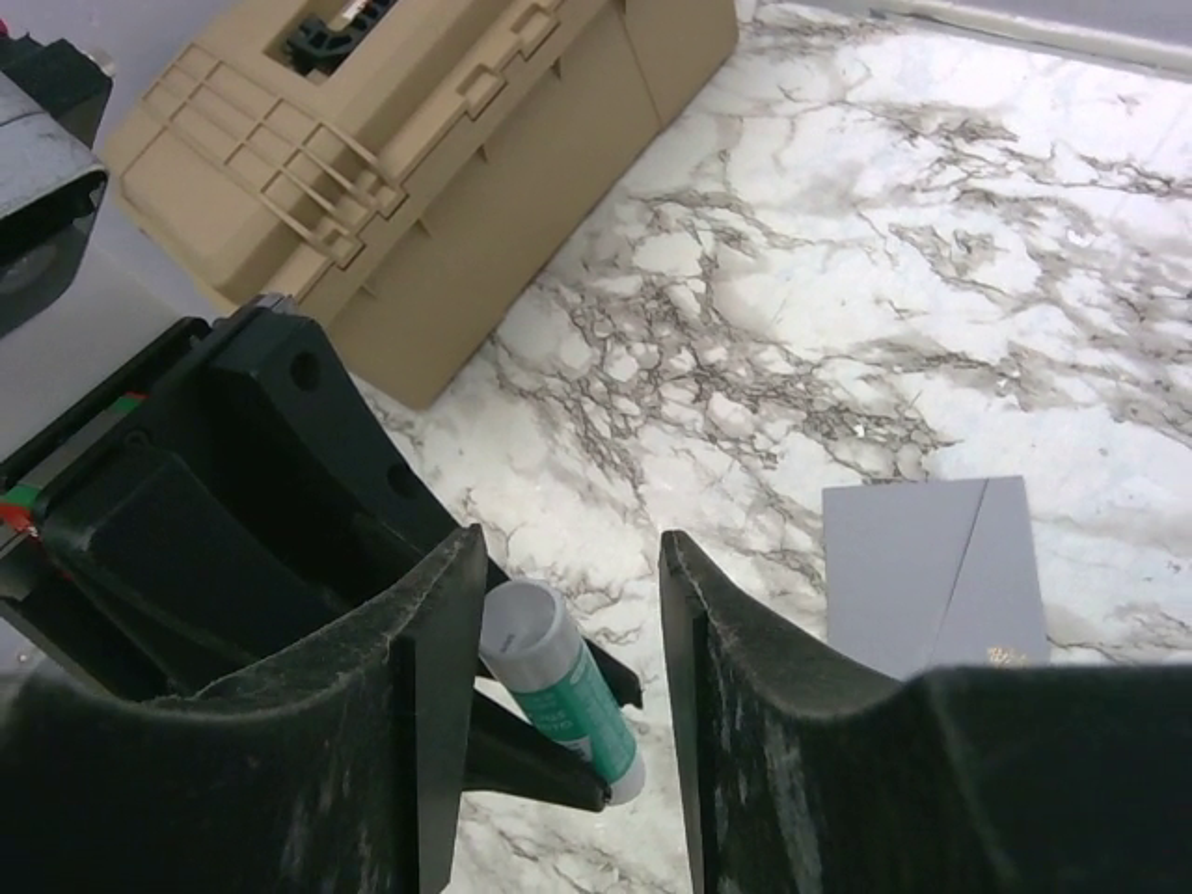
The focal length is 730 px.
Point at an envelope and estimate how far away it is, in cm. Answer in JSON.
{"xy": [934, 572], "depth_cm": 41.2}
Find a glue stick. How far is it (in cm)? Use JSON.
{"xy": [535, 650], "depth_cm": 14.7}
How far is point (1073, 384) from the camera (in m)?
0.422
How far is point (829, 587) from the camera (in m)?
0.430
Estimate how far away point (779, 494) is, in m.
0.462
